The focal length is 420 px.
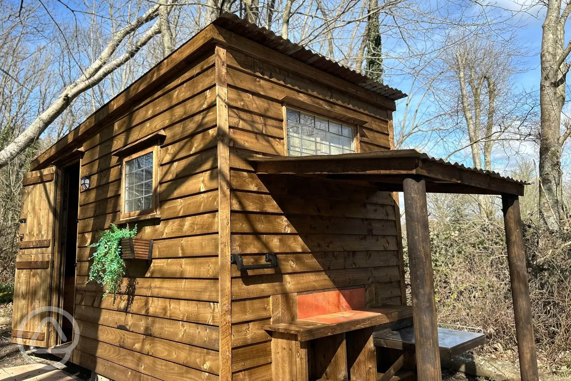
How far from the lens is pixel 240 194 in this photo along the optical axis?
3.71 metres

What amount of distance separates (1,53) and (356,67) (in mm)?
11113

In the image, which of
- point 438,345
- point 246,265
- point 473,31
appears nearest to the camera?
point 438,345

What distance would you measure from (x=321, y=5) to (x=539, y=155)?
6.43 metres

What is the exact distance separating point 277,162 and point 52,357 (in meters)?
5.19

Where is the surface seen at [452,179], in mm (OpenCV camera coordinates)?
(1352, -88, 3367)

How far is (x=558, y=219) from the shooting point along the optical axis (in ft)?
21.3

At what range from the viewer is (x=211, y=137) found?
3758 mm

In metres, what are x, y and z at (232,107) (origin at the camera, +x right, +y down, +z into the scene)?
(-0.49, -0.76, 3.82)

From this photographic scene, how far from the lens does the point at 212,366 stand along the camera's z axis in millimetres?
3430

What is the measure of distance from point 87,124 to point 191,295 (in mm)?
3452

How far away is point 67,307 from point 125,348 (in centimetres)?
319

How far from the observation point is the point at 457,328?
613 cm

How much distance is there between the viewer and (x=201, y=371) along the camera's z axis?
11.7 ft

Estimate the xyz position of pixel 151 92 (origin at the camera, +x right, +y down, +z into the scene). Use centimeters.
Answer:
(-154, -113, 479)

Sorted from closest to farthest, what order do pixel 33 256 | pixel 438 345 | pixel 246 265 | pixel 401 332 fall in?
pixel 438 345 → pixel 246 265 → pixel 401 332 → pixel 33 256

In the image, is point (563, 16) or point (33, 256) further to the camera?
point (563, 16)

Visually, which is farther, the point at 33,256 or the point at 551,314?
the point at 33,256

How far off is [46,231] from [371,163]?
18.3 ft

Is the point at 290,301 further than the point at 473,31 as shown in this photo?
No

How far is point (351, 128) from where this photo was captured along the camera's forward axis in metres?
5.10

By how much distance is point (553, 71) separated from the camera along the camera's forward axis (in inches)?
304

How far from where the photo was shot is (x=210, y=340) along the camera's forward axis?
3.46m
